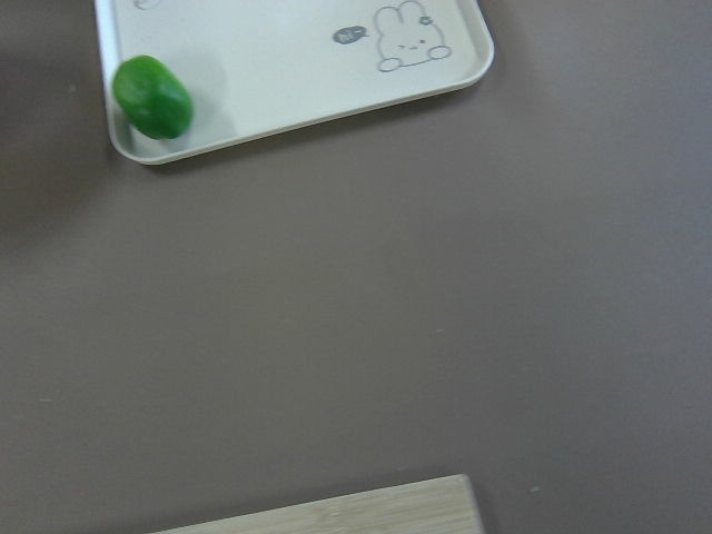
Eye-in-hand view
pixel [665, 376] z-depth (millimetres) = 331
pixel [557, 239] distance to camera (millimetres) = 362
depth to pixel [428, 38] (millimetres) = 416
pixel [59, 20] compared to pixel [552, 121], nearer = pixel [552, 121]
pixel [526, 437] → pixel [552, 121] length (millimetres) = 229
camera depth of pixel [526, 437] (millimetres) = 328
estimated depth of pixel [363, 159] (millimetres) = 392
